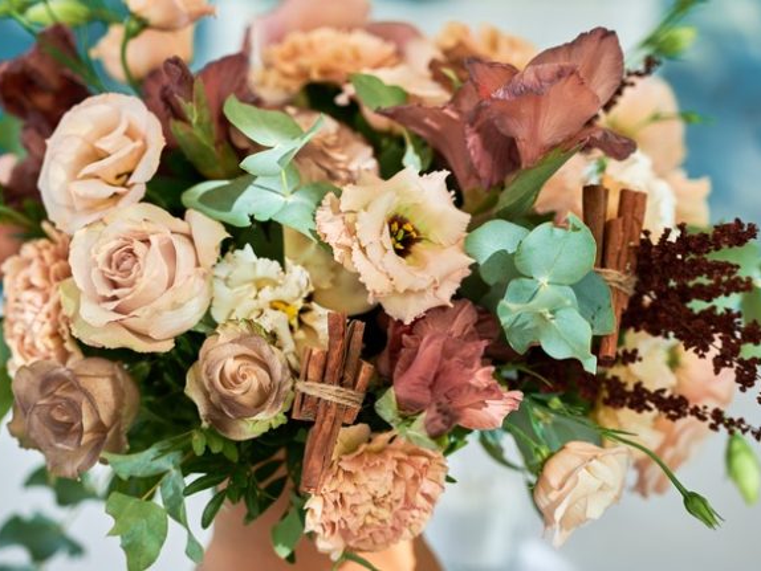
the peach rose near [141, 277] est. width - 74 mm.
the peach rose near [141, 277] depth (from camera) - 620 mm.
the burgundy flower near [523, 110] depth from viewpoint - 610 mm.
